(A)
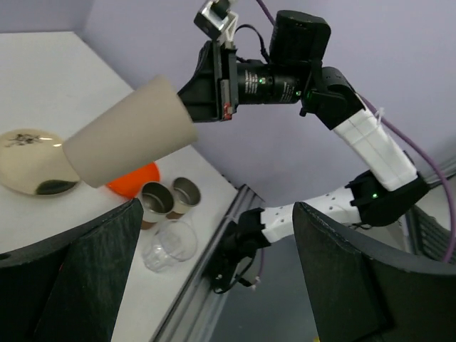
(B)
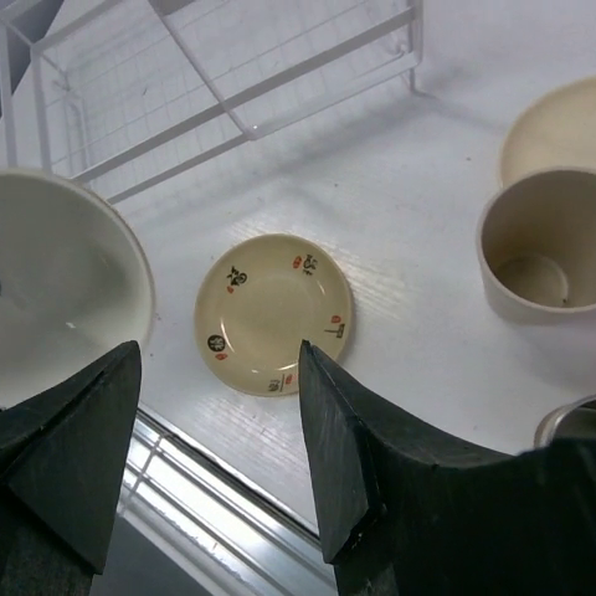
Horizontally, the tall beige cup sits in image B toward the right.
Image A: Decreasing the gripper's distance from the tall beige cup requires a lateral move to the left.
